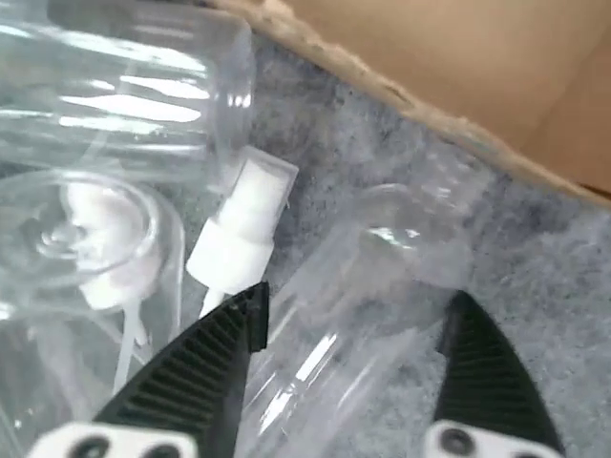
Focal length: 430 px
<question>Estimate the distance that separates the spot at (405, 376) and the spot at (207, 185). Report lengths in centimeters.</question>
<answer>9.5</answer>
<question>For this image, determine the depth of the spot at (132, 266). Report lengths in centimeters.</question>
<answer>14.1</answer>
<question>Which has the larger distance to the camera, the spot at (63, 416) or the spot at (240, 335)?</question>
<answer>spot at (63, 416)</answer>
